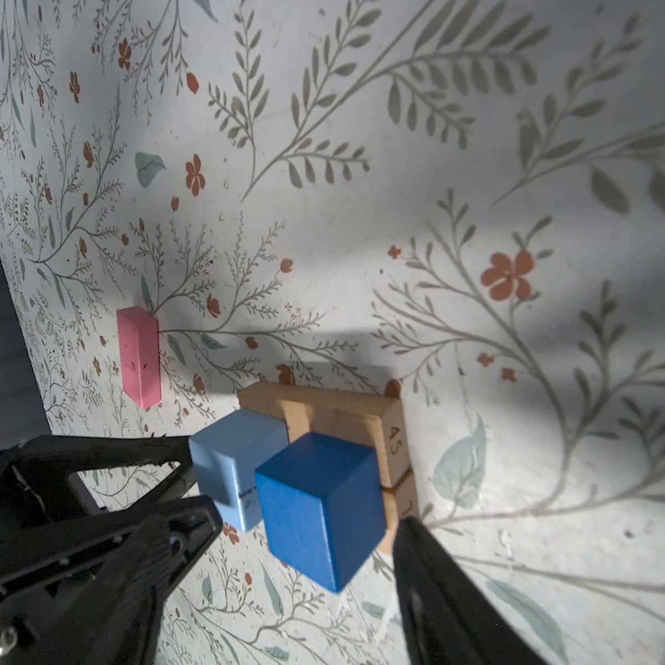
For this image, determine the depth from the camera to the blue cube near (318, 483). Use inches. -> 4.4 inches
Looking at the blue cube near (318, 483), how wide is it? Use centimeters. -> 3.9 centimeters
